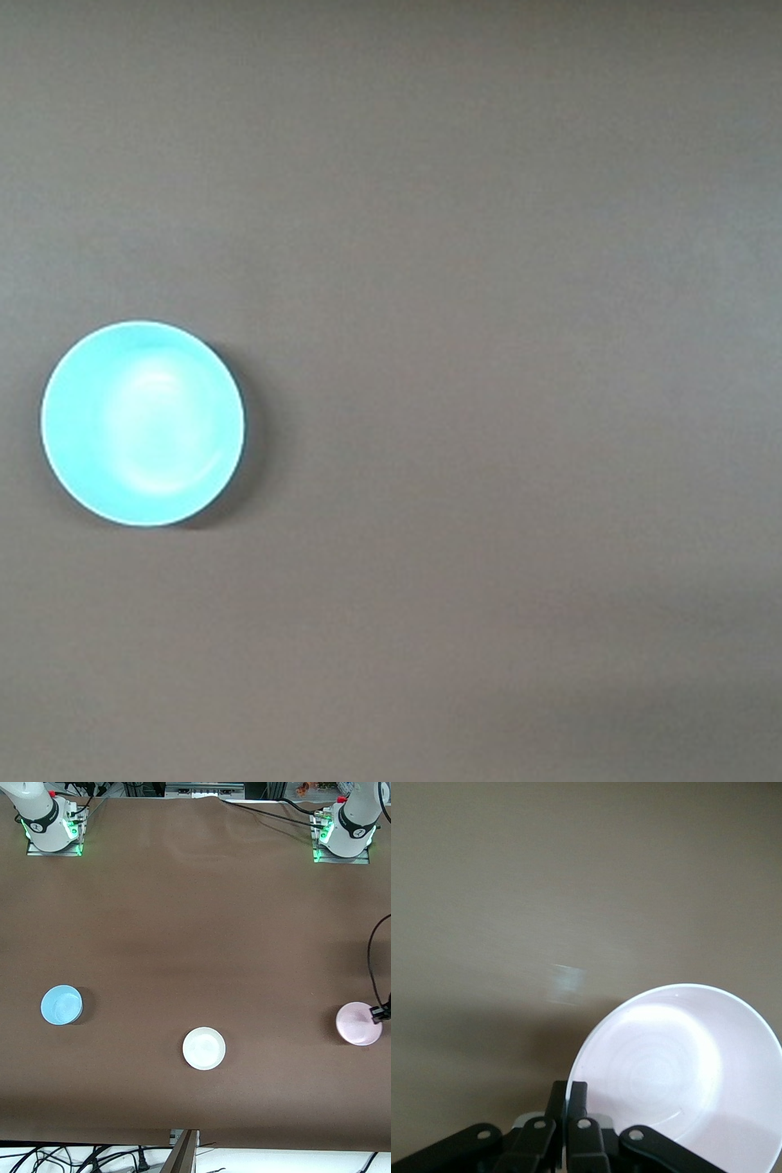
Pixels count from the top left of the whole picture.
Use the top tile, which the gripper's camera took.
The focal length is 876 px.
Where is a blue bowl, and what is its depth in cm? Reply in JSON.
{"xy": [142, 419], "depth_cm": 55.2}
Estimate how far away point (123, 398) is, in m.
0.549
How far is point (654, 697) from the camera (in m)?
0.570
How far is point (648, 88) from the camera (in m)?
0.522
